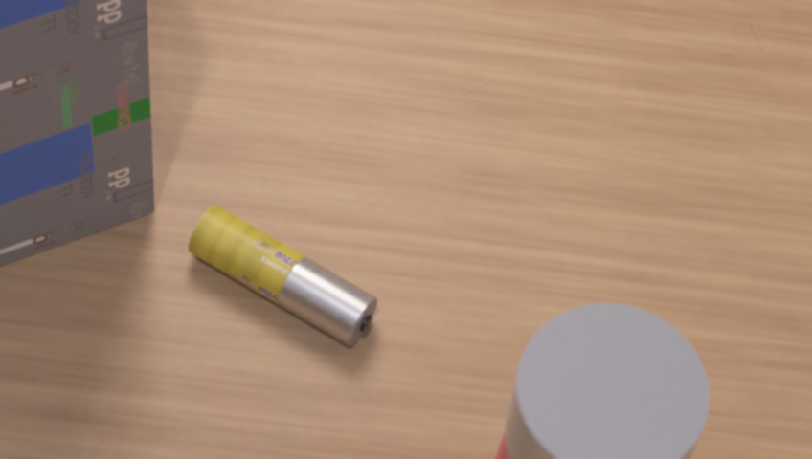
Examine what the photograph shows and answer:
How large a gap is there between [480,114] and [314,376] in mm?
93

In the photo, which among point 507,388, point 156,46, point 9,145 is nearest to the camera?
point 9,145

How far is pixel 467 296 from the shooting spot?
649mm

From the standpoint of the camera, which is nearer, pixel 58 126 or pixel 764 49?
pixel 58 126

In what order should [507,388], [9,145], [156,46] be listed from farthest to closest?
[156,46], [507,388], [9,145]

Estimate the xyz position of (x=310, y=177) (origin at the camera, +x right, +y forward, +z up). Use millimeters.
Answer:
(-26, 664, 14)

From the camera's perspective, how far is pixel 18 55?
22.26 inches

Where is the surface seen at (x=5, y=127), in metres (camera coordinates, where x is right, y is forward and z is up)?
(-0.095, 0.588, 0.024)

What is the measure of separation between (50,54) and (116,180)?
6.8 centimetres

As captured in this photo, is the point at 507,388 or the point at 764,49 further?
the point at 764,49

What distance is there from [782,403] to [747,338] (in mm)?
20

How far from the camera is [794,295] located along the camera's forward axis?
0.66 meters

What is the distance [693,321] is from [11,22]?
20.4cm

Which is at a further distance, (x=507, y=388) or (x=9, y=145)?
(x=507, y=388)

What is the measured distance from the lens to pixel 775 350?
648mm

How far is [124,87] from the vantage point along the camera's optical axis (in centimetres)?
59.6

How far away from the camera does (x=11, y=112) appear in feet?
1.92

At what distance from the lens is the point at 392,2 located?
2.275 ft

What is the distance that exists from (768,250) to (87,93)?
0.628ft

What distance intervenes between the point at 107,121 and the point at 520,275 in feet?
0.39

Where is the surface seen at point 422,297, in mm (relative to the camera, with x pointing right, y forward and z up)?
(4, 648, -18)

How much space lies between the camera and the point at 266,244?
2.089ft

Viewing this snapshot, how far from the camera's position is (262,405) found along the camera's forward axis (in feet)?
2.06
